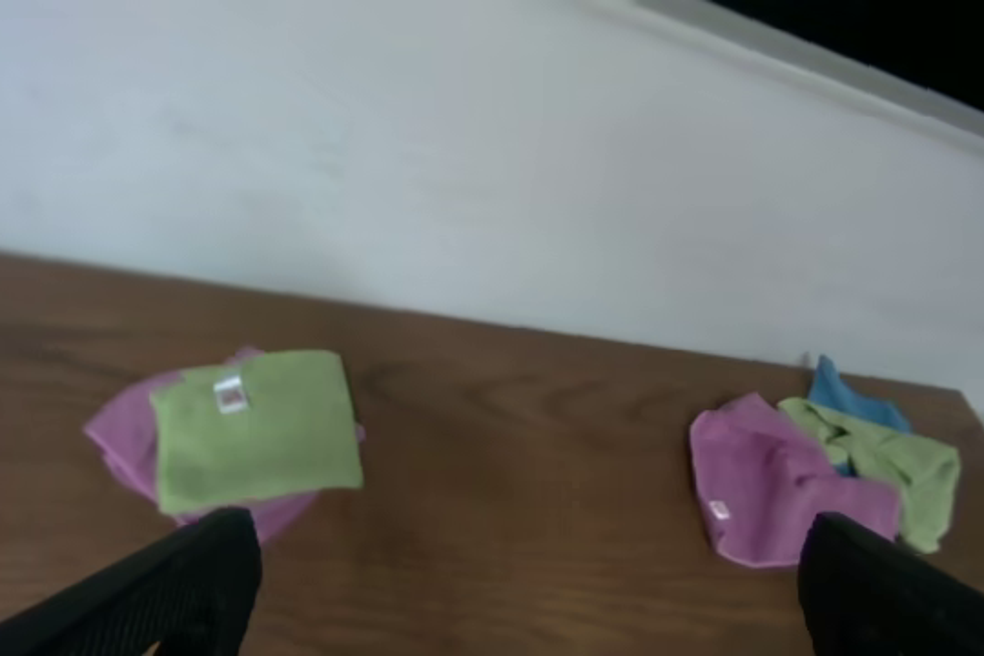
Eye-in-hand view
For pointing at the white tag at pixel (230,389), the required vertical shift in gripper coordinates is down.
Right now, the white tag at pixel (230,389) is 44.1 cm from the gripper tips.
